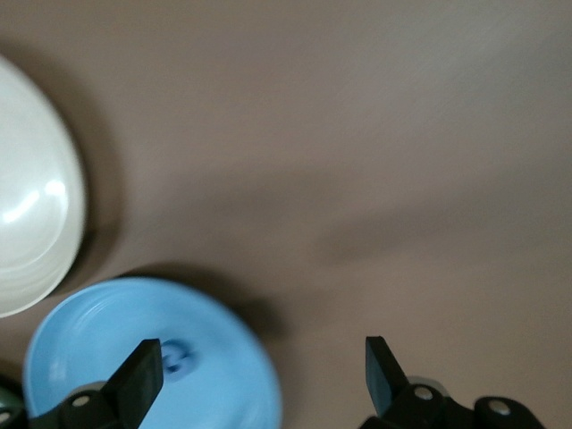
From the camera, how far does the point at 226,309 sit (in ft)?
0.840

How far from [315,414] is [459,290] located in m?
0.146

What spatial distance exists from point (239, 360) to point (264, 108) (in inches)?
6.98

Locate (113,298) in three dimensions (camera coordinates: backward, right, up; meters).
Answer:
(-0.246, -0.125, -0.059)

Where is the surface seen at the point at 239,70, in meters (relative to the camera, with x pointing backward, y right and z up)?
(-0.221, -0.032, 0.094)

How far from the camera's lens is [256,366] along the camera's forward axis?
0.811 ft

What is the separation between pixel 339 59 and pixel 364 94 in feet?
0.087

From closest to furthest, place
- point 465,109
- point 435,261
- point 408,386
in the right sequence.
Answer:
point 408,386 < point 465,109 < point 435,261

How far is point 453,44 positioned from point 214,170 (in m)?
0.169

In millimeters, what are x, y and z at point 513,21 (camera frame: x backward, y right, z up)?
(-202, 132, 115)

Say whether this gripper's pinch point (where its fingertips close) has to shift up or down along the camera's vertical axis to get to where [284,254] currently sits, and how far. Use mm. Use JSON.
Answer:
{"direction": "up", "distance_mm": 33}

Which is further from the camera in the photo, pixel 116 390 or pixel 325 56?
pixel 325 56

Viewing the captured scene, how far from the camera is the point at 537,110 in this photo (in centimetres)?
21.0

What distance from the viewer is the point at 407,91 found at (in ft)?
0.706

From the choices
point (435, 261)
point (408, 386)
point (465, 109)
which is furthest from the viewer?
point (435, 261)

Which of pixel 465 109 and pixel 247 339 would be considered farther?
pixel 247 339

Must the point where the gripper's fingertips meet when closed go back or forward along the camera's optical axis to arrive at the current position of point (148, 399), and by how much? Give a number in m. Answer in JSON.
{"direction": "back", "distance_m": 0.031}

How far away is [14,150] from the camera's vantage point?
0.242 meters

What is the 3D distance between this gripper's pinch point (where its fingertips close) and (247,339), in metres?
0.084

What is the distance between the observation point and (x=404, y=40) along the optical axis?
0.209 metres

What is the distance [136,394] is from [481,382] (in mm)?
242

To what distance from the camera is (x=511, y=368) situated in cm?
24.7

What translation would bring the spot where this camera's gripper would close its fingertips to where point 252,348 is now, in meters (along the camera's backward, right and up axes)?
(-0.079, -0.014, -0.033)

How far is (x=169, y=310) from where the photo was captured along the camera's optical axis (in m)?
0.246

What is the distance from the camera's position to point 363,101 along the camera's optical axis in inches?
8.61

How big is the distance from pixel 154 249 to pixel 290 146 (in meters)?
0.125

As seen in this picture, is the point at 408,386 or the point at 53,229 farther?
the point at 53,229
